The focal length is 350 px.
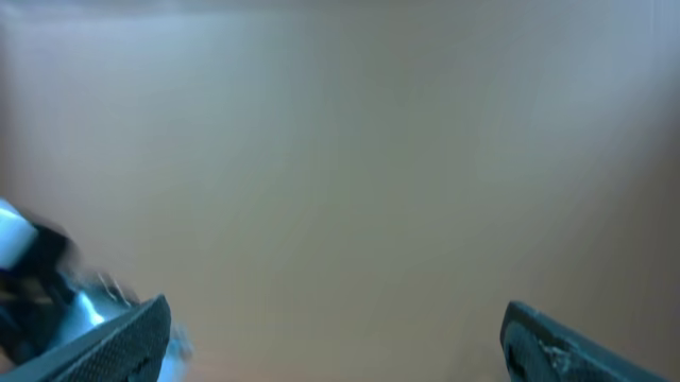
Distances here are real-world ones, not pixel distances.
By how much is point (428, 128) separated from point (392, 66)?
0.13m

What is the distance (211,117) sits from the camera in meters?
0.71

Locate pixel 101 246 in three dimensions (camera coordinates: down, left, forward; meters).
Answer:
(0.128, 0.529, 0.769)

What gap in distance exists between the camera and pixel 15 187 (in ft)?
2.66

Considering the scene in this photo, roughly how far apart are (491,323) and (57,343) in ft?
1.99

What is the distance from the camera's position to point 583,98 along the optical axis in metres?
0.56

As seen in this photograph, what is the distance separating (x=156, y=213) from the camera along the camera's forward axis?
73.9 cm

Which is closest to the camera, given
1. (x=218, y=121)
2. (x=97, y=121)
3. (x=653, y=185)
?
(x=653, y=185)

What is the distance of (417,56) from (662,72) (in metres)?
0.38

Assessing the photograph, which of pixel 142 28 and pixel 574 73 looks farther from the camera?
pixel 142 28

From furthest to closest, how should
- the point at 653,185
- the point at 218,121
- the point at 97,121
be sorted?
the point at 97,121 → the point at 218,121 → the point at 653,185

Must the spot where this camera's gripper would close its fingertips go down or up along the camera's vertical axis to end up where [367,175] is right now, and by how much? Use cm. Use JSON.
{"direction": "up", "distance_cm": 6.1}

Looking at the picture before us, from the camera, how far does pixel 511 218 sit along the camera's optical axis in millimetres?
591

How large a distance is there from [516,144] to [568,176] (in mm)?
98

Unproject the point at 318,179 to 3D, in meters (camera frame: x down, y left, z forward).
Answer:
(-0.019, 0.035, 0.663)

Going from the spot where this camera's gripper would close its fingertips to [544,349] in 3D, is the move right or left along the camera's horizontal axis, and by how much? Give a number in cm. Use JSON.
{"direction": "right", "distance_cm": 4.7}

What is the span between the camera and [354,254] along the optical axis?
2.135 feet

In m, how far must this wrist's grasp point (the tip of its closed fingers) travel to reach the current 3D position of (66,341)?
0.36

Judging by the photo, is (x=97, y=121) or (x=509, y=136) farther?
(x=97, y=121)

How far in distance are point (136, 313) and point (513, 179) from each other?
62.2 cm

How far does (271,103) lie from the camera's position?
26.82 inches

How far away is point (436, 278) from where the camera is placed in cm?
61.8

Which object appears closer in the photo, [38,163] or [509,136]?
[509,136]

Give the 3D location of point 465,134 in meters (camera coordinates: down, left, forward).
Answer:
(-0.098, -0.228, 0.607)

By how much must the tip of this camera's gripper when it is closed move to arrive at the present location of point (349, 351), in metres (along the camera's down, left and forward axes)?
(0.271, -0.023, 0.553)

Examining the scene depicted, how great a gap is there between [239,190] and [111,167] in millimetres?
314

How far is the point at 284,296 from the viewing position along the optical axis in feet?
2.23
